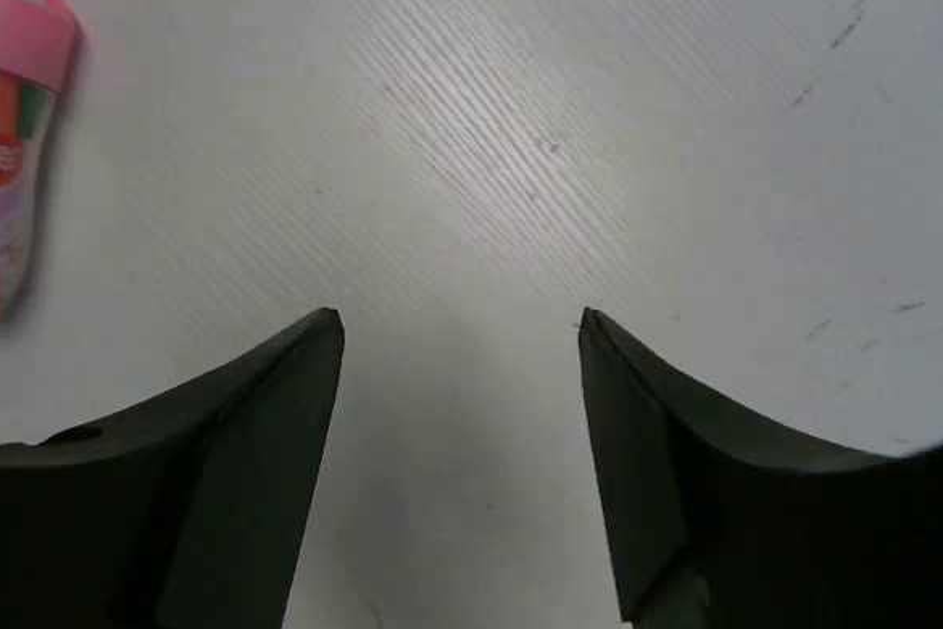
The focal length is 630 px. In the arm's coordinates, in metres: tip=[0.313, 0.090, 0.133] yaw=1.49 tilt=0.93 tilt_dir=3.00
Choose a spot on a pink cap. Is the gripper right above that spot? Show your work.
Pink cap: at (23, 26)
Where the gripper would land: (449, 304)
Offset right in the image ≈ -0.160 m
Offset up in the image ≈ 0.103 m
Image right, in the arm's axes = (cos(yaw), sin(yaw)) = (cos(1.49), sin(1.49)) = (0.081, 0.997)
Image up, in the arm's axes = (-sin(yaw), cos(yaw)) = (-0.997, 0.081)
Move = offset right × image right + offset up × image up = -0.160 × (0.081, 0.997) + 0.103 × (-0.997, 0.081) = (-0.116, -0.151) m
Goal = tip + move = (0.313, 0.090) + (-0.116, -0.151) = (0.197, -0.061) m
Distance to move = √((-0.116)² + (-0.151)²) = 0.190 m
Lined up (within 0.02 m)? 0.190 ≥ 0.02, so no
